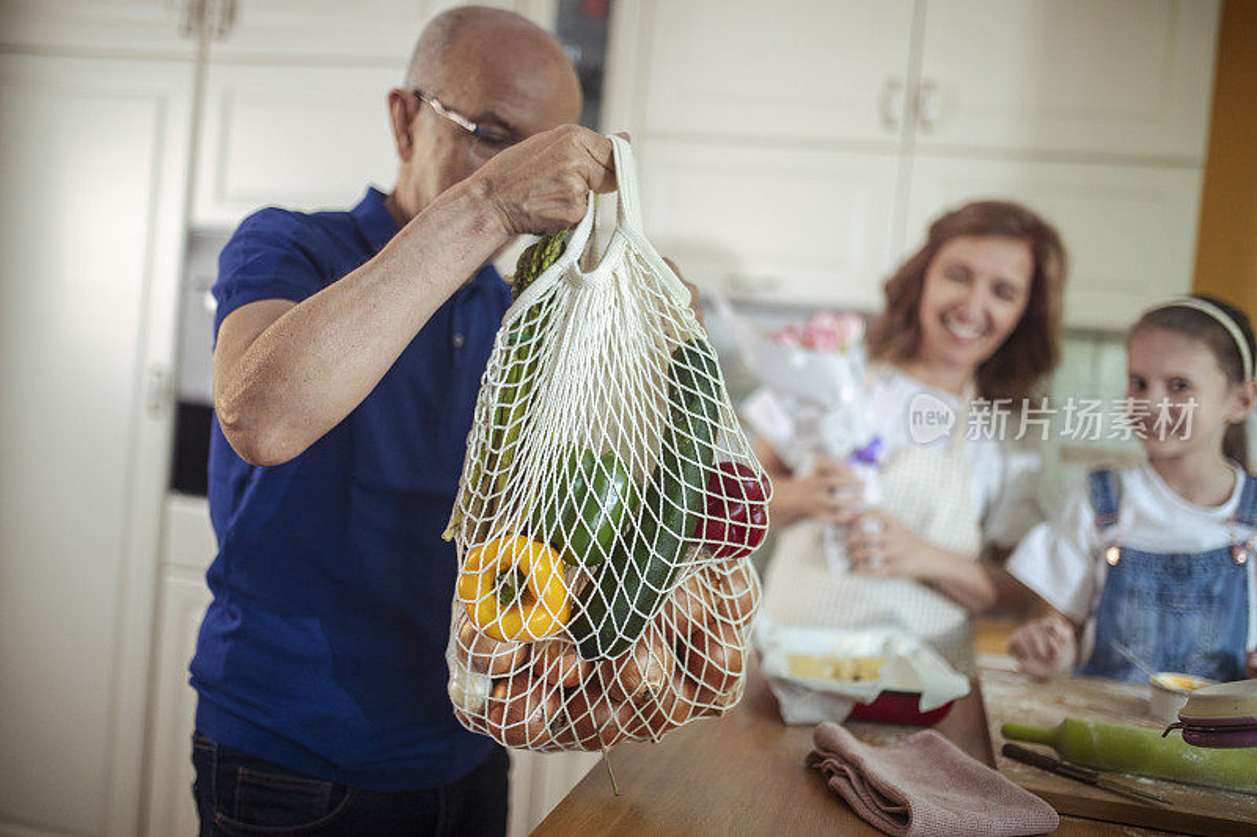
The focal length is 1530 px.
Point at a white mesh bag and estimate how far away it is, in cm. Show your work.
Position in the image: (602, 509)
Endpoints: (593, 745), (621, 142)
Size in the image = √((621 - 593)² + (745 - 142)²) = 604 px
Physical size ≈ 58.4 cm
Distance = focal length × physical size / size in the image = 1530 × 58.4 / 604 = 147.9 cm
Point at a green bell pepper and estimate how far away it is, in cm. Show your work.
Position in the image: (588, 508)
Endpoints: (566, 562), (610, 454)
Size in the image = √((610 - 566)² + (562 - 454)²) = 117 px
Physical size ≈ 11.1 cm
Distance = focal length × physical size / size in the image = 1530 × 11.1 / 117 = 145.2 cm
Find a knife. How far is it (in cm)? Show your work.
Position in the image: (1078, 773)
Endpoints: (1003, 748), (1168, 803)
Size in the image = √((1168 - 1003)² + (803 - 748)²) = 174 px
Physical size ≈ 19.7 cm
Distance = focal length × physical size / size in the image = 1530 × 19.7 / 174 = 173.2 cm
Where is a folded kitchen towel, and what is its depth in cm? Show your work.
Position in the image: (924, 785)
Endpoints: (808, 754), (1056, 823)
Size in the image = √((1056 - 808)² + (823 - 754)²) = 257 px
Physical size ≈ 27.3 cm
Distance = focal length × physical size / size in the image = 1530 × 27.3 / 257 = 162.5 cm
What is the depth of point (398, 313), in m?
1.459
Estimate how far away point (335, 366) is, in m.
1.451
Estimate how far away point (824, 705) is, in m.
1.873
